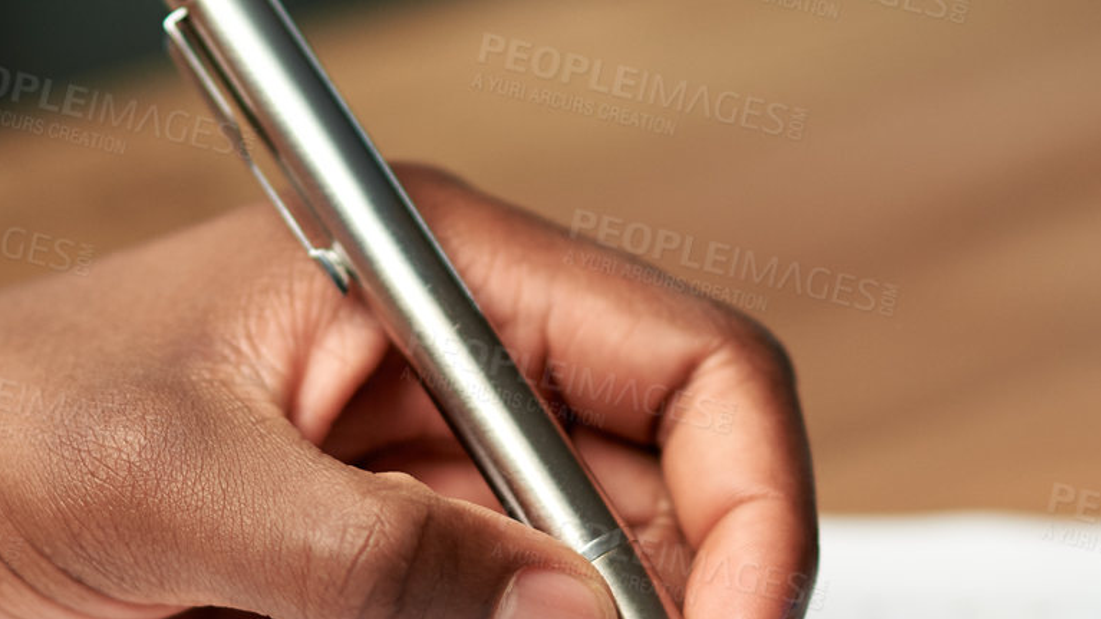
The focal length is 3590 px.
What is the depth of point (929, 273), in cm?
53.1
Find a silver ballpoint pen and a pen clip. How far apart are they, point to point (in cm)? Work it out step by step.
Silver ballpoint pen: pixel (402, 283), depth: about 40.2 cm
Pen clip: pixel (236, 135), depth: about 42.3 cm
Offset in the image plane: about 2.7 cm
Depth offset = 42.3 - 40.2 = 2.1 cm
Straight-line distance = sqrt(offset in the image plane^2 + depth offset^2) = sqrt(2.7^2 + 2.1^2) = 3.4 cm
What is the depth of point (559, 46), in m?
0.607
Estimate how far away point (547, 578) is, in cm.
38.3
